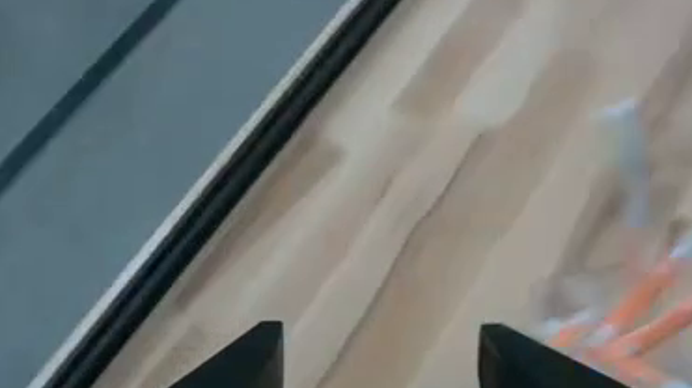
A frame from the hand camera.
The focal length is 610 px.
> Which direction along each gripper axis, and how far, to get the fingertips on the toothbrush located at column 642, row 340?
It's 189mm right, 134mm down and 240mm forward in the gripper's frame.
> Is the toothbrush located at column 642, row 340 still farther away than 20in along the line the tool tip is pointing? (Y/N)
N
